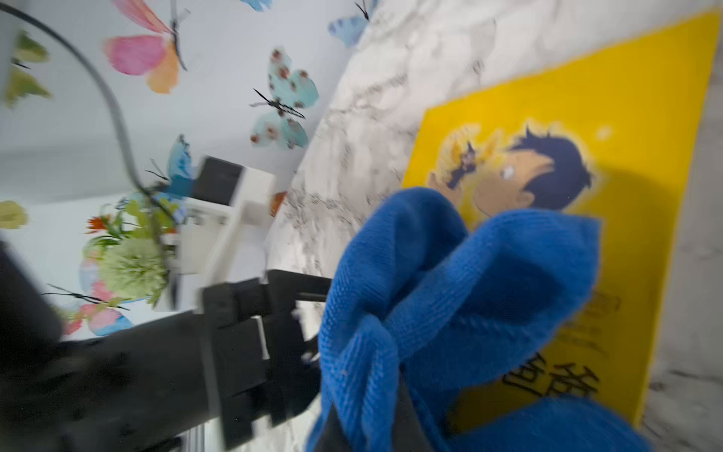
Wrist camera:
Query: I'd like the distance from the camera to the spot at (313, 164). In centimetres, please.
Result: 38.1cm, roughly.
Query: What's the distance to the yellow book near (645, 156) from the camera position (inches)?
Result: It's about 3.9in away.
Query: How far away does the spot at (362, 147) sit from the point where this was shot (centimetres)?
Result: Estimated at 29.3cm.
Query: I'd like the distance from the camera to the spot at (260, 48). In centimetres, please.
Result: Around 39.2cm.
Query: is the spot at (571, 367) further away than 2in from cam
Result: yep
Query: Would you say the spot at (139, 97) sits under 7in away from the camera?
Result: nope
